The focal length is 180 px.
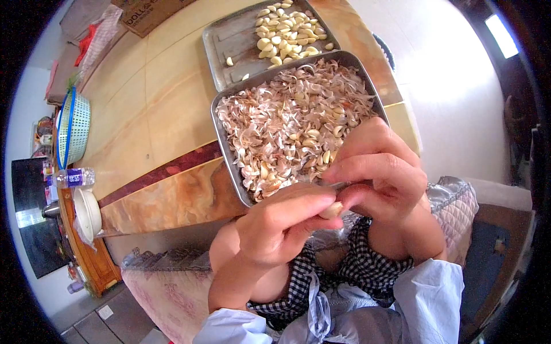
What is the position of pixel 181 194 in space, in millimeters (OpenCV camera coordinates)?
(-191, 50, 323)

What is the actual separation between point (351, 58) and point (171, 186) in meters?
0.418

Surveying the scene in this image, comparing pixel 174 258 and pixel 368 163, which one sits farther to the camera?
pixel 174 258

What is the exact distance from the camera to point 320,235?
524 mm

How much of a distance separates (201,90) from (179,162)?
0.150 metres

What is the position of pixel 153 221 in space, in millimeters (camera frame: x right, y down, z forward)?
(-296, 124, 343)

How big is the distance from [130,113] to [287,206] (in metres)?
0.486

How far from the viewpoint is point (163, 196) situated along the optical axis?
1.085 ft

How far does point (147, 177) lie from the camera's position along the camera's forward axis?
0.334m

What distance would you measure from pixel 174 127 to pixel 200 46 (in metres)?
0.193

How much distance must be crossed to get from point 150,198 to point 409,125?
0.571 m

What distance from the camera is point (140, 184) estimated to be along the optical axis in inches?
13.33

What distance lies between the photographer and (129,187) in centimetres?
34.7

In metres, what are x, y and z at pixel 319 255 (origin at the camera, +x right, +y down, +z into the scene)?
(0.128, 0.242, 0.450)

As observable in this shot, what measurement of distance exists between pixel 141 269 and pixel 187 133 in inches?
28.39

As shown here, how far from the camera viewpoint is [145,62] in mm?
317

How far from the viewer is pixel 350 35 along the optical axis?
25.4 cm

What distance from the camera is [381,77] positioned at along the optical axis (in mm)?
254

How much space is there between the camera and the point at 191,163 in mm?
317
